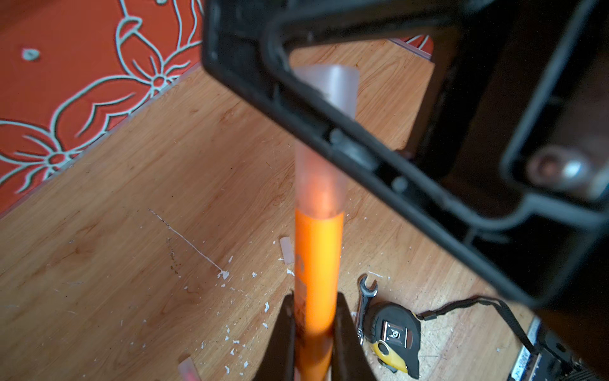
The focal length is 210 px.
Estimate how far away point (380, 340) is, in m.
0.246
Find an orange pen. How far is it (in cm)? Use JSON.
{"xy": [317, 261], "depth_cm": 7.0}
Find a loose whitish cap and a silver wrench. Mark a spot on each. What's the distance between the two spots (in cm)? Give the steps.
Loose whitish cap: pixel (286, 251), depth ≈ 31.6 cm
Silver wrench: pixel (365, 297), depth ≈ 29.1 cm
Offset in the image plane ≈ 12.2 cm
Depth offset = 31.6 - 29.1 = 2.5 cm
Distance = √(offset in the image plane² + depth offset²) = √(12.2² + 2.5²) = 12.5 cm
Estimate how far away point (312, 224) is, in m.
0.069
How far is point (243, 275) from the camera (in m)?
0.314
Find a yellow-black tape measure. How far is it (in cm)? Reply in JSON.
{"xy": [394, 337], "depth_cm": 24.7}
